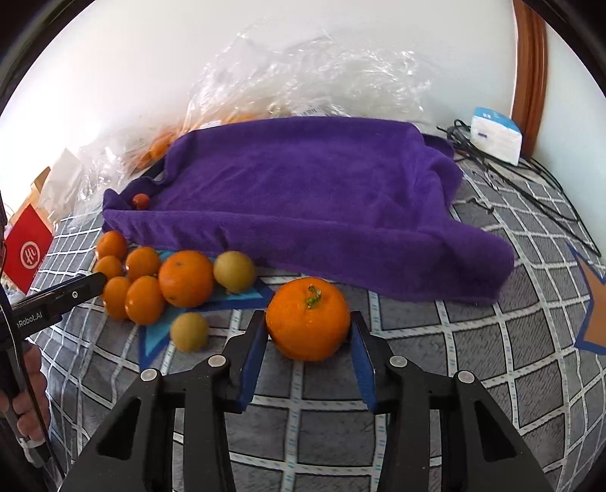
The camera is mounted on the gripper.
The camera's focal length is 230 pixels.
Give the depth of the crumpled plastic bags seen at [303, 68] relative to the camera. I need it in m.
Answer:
The crumpled plastic bags seen at [303, 68] sit about 0.292 m away.
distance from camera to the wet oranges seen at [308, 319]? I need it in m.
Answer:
That's 0.097 m.
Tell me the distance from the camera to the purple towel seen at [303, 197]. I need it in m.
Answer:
The depth is 0.200 m.
